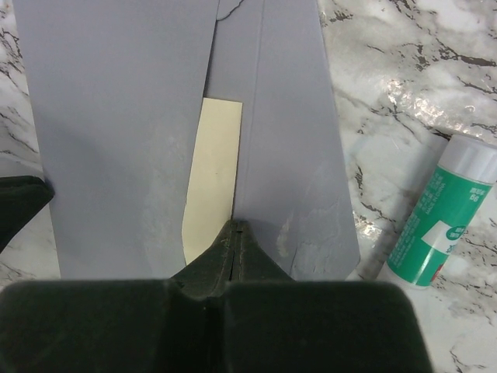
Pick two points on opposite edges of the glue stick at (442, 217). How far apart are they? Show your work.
Actual span ≈ 6.0 cm
Edges: (409, 282), (481, 142)
Span in the image = √((481 - 409)² + (282 - 142)²) = 157 px
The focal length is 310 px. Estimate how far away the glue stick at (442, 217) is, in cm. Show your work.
Depth = focal length · actual span / span in the image = 310 · 6.0 / 157 = 11.8 cm
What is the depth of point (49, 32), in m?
0.14
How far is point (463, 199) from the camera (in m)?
0.11
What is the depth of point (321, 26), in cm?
11.5
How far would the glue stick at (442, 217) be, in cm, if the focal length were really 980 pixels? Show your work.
Depth = focal length · actual span / span in the image = 980 · 6.0 / 157 = 37.5 cm
